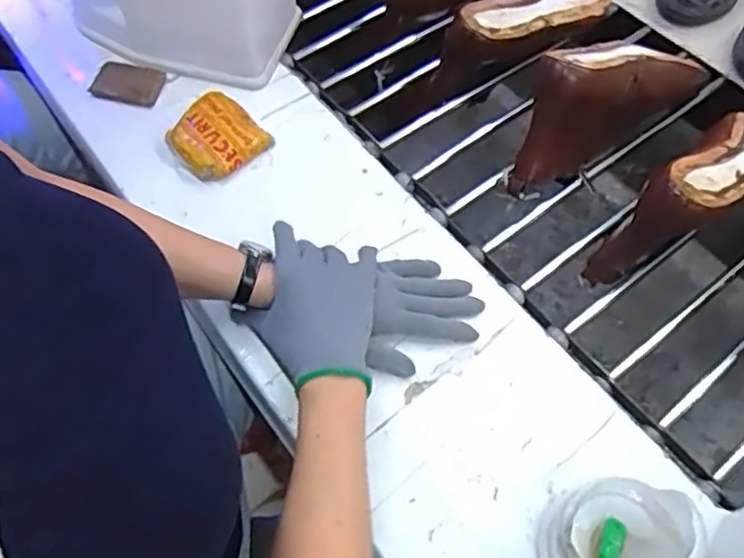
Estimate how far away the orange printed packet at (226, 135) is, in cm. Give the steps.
Edge pixels: (190, 104), (249, 163)
Physical size: about 8.6 cm
Apparent size = sqrt((249 - 190)^2 + (163 - 104)^2) = 83 px
Focal length: about 670 px
Depth = focal length * physical size / apparent size = 670 * 8.6 / 83 = 69.4 cm
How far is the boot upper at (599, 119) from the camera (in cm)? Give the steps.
Edge pixels: (505, 189), (696, 61)
Physical size: about 24.9 cm
Apparent size = sqrt((696 - 505)^2 + (189 - 61)^2) = 230 px
Depth = focal length * physical size / apparent size = 670 * 24.9 / 230 = 72.5 cm
